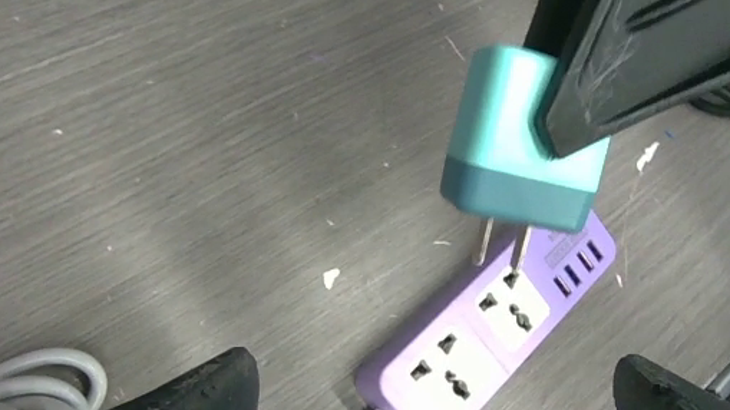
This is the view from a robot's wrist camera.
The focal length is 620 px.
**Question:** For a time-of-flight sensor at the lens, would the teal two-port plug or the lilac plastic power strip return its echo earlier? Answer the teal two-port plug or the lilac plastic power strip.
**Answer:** The teal two-port plug.

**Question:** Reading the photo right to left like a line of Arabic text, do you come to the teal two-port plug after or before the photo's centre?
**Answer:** Before.

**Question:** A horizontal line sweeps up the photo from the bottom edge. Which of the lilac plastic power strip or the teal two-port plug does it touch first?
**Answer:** The lilac plastic power strip.

